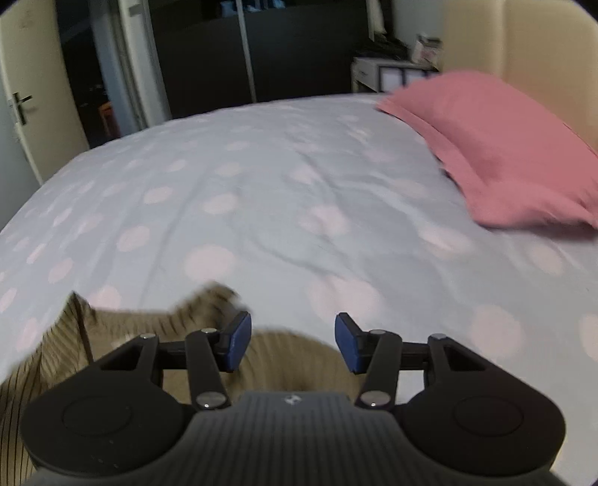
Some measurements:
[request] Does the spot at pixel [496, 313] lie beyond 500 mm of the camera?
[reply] no
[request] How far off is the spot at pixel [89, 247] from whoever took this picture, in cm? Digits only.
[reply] 39.7
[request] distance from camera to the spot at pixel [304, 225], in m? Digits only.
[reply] 0.375
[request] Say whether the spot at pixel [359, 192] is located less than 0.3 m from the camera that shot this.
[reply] no
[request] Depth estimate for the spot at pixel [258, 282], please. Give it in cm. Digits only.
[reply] 30.9
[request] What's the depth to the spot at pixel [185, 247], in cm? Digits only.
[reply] 36.9
